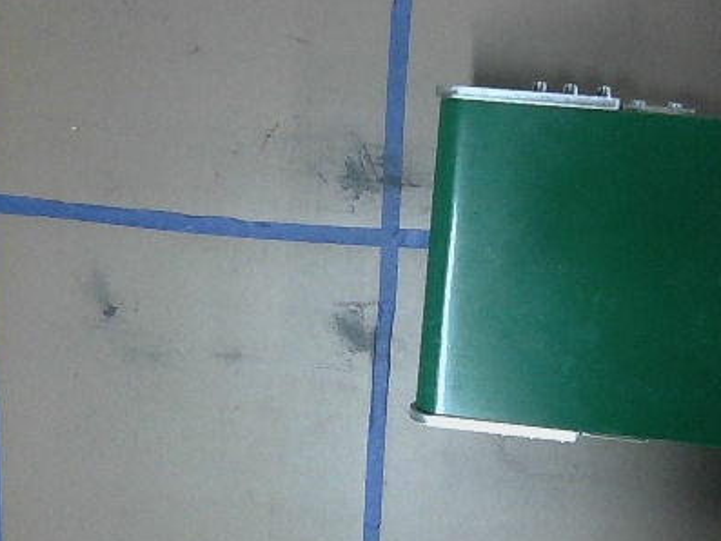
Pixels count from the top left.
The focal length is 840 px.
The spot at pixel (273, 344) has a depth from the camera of 0.49 metres.
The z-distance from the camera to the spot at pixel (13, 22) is 0.49 metres.
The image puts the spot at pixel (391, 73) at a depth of 0.45 metres.
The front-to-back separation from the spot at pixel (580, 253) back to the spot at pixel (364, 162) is 0.09 metres.
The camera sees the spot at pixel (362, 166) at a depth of 0.47 metres.
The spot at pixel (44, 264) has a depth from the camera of 0.51 metres.
